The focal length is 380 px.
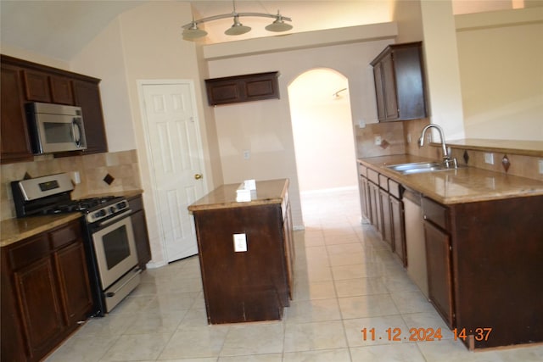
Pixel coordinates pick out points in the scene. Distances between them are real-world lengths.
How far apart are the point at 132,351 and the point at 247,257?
3.21 ft

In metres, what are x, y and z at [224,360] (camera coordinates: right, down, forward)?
(-0.29, 1.10, 2.32)

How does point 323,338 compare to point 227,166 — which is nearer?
point 323,338

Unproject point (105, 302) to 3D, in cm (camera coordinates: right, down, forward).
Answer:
(-137, 100, 314)

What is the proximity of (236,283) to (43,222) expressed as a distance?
1.47 meters

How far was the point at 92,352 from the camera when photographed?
2.60 metres

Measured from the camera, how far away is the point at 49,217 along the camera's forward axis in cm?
297

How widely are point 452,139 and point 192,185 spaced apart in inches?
116

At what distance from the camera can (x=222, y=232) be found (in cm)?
270

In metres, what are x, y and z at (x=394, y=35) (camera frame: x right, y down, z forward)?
(1.59, -1.88, 4.89)

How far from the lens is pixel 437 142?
12.6 feet

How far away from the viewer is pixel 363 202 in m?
5.14

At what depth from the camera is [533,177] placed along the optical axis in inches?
88.9

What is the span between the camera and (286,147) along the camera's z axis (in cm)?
530

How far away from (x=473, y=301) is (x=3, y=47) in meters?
4.01

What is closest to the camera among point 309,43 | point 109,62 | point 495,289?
point 495,289

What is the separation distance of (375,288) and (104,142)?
3.12 m

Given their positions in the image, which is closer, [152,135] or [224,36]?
[152,135]

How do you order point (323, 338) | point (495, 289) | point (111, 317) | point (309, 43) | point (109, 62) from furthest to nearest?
point (309, 43) → point (109, 62) → point (111, 317) → point (323, 338) → point (495, 289)

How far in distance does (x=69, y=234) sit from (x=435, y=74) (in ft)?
12.1

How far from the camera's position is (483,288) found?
2074 mm

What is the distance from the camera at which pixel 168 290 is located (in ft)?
11.7

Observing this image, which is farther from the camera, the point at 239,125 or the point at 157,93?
the point at 239,125
